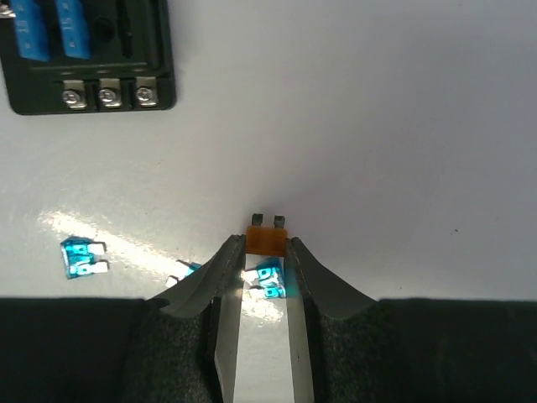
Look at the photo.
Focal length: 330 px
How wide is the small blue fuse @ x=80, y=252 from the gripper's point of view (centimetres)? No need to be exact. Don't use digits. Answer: two centimetres
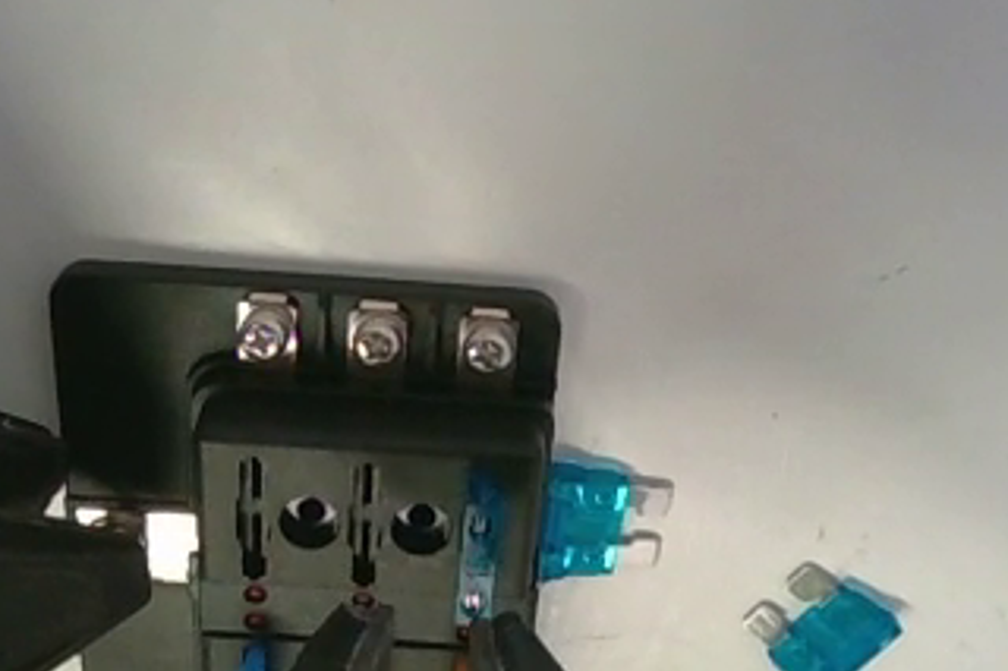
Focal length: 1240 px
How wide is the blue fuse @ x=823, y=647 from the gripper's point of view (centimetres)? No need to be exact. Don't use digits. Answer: two centimetres
